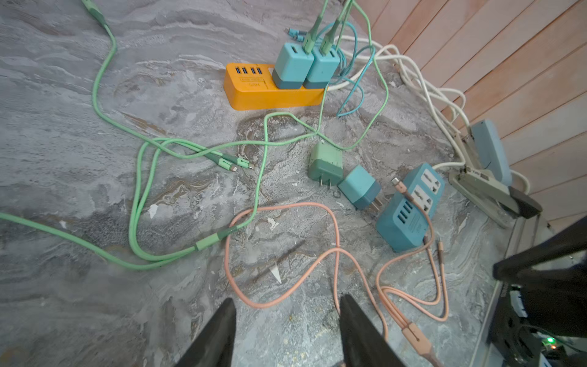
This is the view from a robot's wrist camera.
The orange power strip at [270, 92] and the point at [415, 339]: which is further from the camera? The orange power strip at [270, 92]
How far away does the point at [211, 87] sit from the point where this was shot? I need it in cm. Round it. 28 cm
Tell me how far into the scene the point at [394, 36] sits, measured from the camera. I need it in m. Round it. 0.58 m
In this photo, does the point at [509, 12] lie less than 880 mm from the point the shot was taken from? Yes
